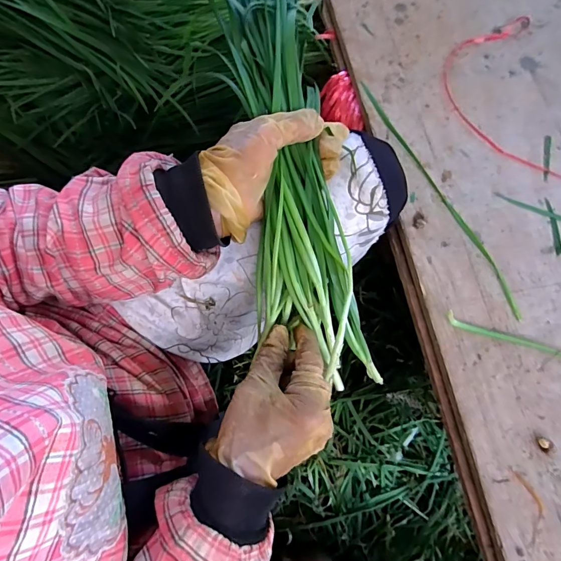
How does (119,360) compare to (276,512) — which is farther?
(276,512)

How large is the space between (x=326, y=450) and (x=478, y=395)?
0.238 metres

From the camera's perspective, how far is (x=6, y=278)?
25.6 cm

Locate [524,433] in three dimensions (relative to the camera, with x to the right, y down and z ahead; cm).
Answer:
(21.2, 13.5, 33.9)

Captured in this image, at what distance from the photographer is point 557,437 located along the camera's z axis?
34.1cm

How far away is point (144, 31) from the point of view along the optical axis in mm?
494

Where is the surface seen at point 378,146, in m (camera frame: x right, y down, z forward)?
(0.088, -0.124, 0.346)

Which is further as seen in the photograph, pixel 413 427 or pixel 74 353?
pixel 413 427

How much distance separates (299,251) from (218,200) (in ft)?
0.239

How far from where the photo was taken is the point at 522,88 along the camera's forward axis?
44.3 cm

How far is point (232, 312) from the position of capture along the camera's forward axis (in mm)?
364

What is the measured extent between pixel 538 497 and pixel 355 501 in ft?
0.855

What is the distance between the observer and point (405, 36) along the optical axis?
45.4 centimetres

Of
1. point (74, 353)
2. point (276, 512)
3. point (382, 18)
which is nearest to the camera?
point (74, 353)

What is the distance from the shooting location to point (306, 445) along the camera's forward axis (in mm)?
246

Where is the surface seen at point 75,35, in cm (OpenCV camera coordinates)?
(-27.9, -33.2, 47.1)

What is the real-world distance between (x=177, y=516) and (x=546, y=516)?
30.2 centimetres

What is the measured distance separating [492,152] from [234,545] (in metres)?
0.437

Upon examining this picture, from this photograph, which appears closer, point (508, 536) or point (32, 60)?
point (508, 536)

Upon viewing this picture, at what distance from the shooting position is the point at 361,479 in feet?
1.687

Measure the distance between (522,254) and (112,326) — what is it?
40.8cm

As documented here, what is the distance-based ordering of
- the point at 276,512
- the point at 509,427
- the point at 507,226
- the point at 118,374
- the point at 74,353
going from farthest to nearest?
1. the point at 276,512
2. the point at 507,226
3. the point at 509,427
4. the point at 118,374
5. the point at 74,353

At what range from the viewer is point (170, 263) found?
0.867 feet
